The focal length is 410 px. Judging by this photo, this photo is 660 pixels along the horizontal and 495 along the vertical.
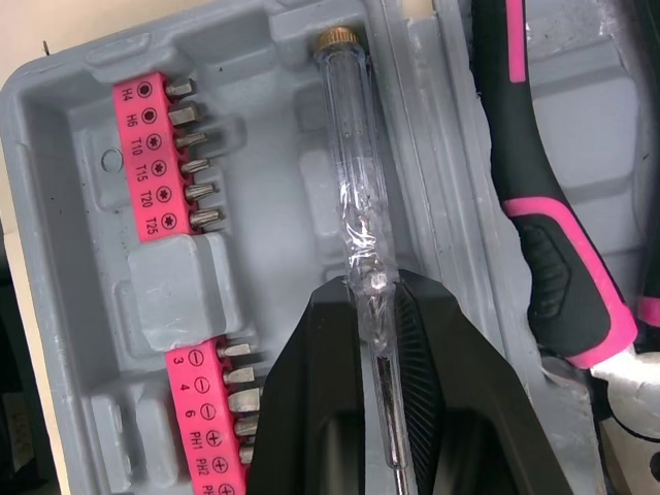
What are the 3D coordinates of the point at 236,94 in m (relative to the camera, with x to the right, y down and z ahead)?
(-0.030, -0.048, 0.124)

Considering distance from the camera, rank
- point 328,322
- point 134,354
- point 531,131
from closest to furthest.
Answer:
point 328,322, point 531,131, point 134,354

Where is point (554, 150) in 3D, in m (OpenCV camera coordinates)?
(0.061, -0.027, 0.110)

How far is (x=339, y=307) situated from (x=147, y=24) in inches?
3.89

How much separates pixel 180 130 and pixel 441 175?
7.8 cm

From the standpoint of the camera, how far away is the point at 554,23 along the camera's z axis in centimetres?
10.9

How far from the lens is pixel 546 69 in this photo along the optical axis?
0.11m

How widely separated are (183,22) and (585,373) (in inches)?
5.69

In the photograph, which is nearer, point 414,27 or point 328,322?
point 328,322

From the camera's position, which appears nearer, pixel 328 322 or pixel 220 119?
pixel 328 322

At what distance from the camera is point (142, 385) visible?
0.13 meters

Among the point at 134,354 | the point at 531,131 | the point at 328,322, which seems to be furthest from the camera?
the point at 134,354

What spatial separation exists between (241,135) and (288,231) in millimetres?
33

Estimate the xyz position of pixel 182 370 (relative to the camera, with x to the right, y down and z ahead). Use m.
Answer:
(-0.044, 0.036, 0.119)

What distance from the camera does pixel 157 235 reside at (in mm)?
117

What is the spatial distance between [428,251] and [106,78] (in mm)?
105

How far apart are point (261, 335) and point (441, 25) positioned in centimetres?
10.1

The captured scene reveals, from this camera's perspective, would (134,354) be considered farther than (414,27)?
Yes

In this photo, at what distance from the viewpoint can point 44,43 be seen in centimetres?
14.6

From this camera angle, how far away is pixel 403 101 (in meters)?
0.11

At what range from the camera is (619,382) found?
10.3cm

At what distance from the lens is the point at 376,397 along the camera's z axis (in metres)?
0.10

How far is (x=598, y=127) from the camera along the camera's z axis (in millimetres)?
108
